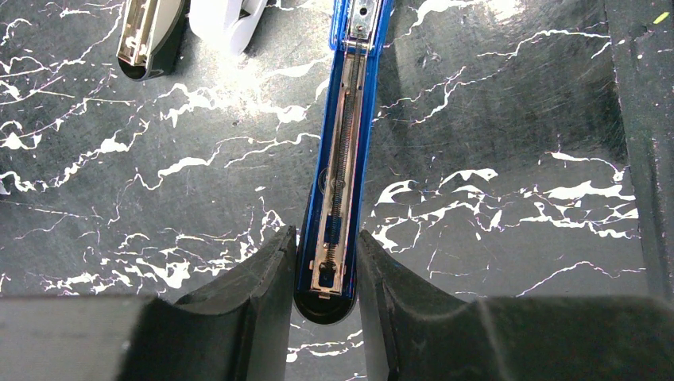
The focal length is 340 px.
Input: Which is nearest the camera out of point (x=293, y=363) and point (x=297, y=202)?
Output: Looks like point (x=297, y=202).
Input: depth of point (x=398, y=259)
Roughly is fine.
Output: Point (x=398, y=259) sits about 26 cm away.
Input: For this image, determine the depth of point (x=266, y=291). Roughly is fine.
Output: About 8 cm from the camera.
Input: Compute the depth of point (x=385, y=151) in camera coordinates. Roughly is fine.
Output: Close to 23 cm.
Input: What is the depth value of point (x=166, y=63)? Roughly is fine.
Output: Its depth is about 24 cm.
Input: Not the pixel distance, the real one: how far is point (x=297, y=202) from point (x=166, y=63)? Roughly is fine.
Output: I get 13 cm.
